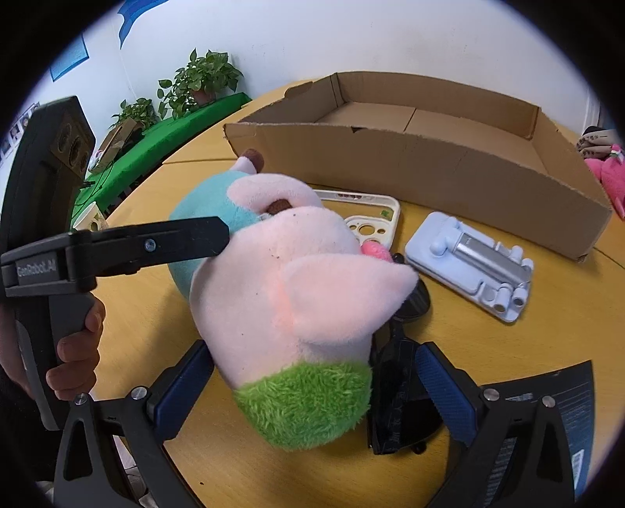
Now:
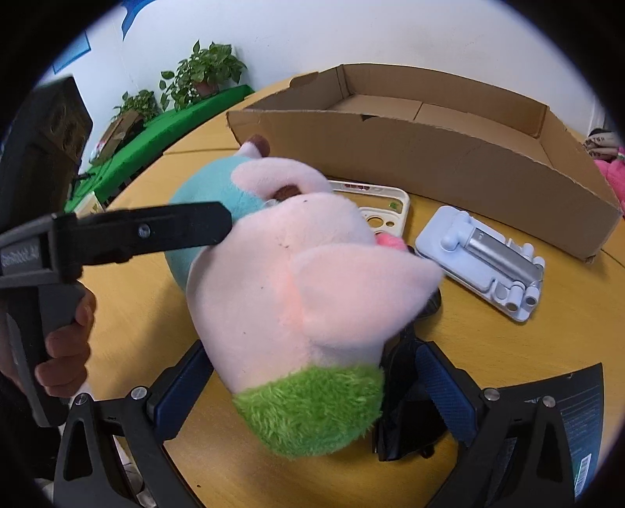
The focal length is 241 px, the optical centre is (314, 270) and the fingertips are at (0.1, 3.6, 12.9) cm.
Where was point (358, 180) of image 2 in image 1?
[350, 189]
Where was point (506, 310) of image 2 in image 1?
[495, 311]
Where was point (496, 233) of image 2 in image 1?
[485, 237]
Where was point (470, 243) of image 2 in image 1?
[458, 247]
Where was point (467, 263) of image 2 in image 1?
[455, 267]
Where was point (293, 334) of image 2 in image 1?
[284, 334]
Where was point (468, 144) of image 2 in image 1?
[457, 152]
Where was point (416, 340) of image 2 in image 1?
[408, 340]
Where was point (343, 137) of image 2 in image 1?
[334, 149]
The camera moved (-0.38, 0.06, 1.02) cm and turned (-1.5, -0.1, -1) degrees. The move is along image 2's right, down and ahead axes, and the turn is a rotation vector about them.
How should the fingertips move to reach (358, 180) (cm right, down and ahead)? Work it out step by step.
In image 1: (350, 189)
Lens distortion: small
Without the rotation = (350, 189) rotated by (1.5, 0.1, 1) degrees = (352, 183)
Shift in x = 352 - 358 = -6 px, too small to triangulate
Depth: about 22.7 cm
Right of the camera: about 4.4 cm
Down from the camera: about -9.0 cm
Offset = (right, down, depth) - fingertips = (4.4, -9.0, 22.7) - (0.1, 3.6, 12.9) = (4.3, -12.6, 9.8) cm
Is that point where the fingertips would close? no
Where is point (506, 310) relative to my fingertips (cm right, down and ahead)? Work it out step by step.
In image 1: (495, 311)
Lens distortion: too large to triangulate
Depth: about 12.6 cm
Right of the camera: about 13.4 cm
Down from the camera: about 2.8 cm
Offset = (right, down, depth) - fingertips = (13.4, 2.8, 12.6) - (0.1, 3.6, 12.9) = (13.3, -0.8, -0.3) cm
Is that point where the fingertips would close? no
